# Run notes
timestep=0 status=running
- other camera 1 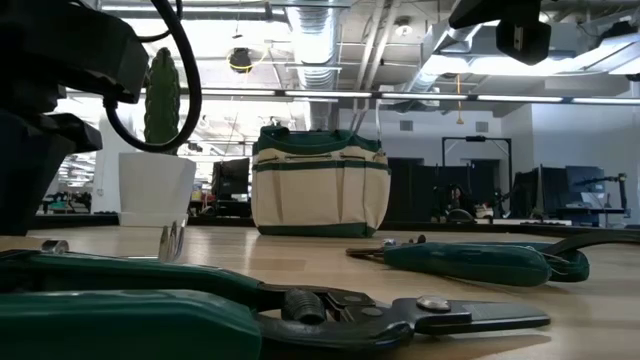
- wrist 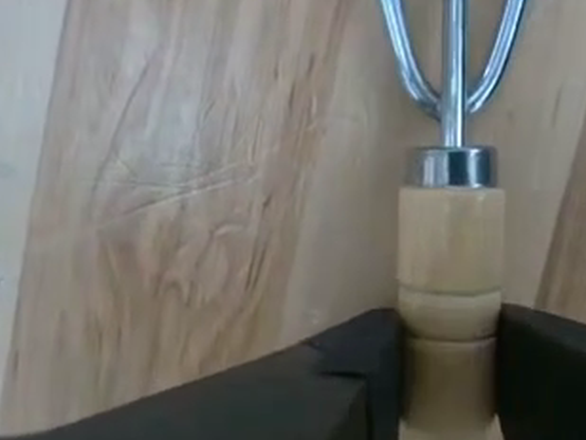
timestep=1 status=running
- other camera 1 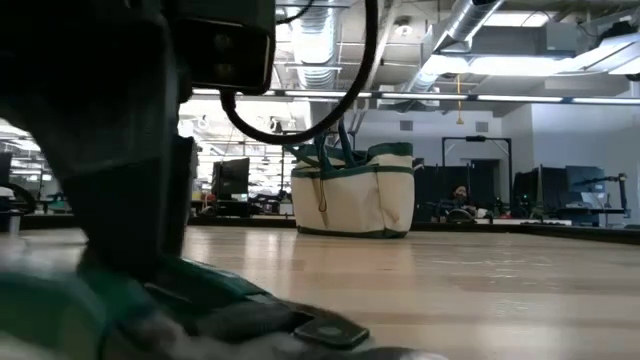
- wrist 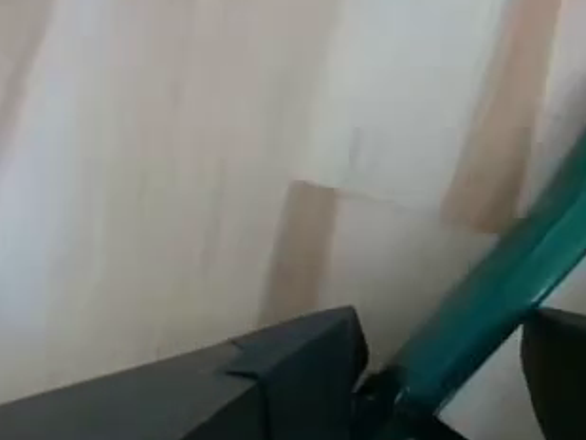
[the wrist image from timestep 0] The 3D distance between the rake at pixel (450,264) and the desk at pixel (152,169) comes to 5.3 centimetres.
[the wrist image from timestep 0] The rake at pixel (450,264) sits 9.2 centimetres from the camera.
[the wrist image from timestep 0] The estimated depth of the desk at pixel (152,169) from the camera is 10.9 centimetres.
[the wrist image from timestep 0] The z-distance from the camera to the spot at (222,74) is 10.6 centimetres.
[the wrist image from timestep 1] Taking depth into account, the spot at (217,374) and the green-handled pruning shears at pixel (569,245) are 6.2 centimetres apart.
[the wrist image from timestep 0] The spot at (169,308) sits 11.2 centimetres from the camera.
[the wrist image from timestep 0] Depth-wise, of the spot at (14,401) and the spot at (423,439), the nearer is the spot at (423,439).
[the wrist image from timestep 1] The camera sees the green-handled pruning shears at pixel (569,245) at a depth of 9.5 centimetres.
